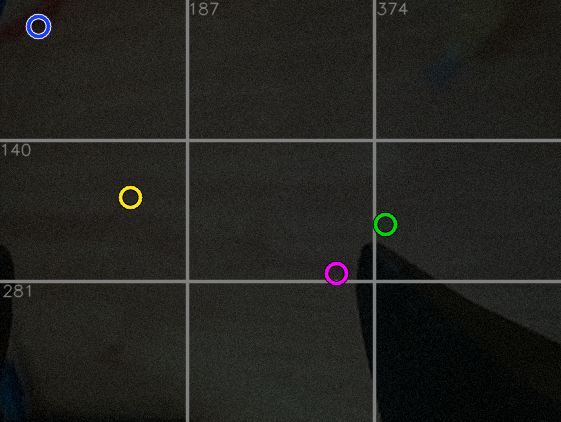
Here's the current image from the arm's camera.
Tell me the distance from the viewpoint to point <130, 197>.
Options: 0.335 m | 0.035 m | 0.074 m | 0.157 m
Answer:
0.335 m
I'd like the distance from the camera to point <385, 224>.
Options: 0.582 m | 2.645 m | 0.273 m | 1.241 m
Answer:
0.273 m
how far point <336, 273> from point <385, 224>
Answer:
0.029 m
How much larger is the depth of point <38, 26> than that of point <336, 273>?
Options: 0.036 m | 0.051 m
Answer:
0.051 m
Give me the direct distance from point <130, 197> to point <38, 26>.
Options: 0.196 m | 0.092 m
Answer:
0.092 m
